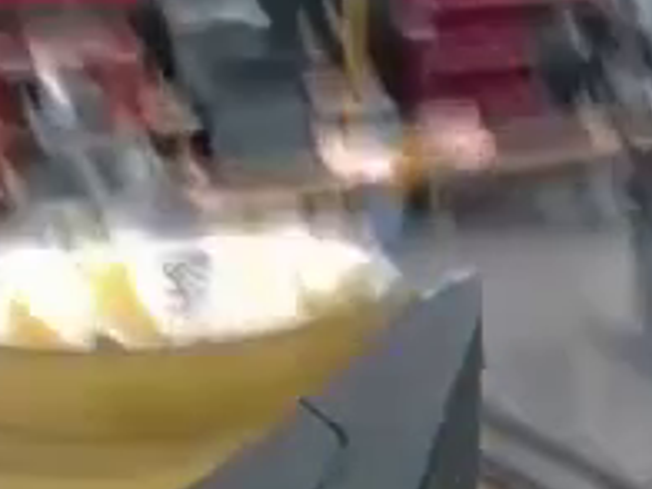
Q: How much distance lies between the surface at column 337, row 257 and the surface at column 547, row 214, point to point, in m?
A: 4.42 meters
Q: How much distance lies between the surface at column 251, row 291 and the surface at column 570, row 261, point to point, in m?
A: 4.04 meters
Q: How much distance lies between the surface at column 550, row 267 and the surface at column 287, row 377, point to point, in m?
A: 4.04 meters
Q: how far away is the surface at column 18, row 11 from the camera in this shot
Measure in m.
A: 2.51 meters
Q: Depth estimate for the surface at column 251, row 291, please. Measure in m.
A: 0.33 meters
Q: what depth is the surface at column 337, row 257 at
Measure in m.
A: 0.32 meters
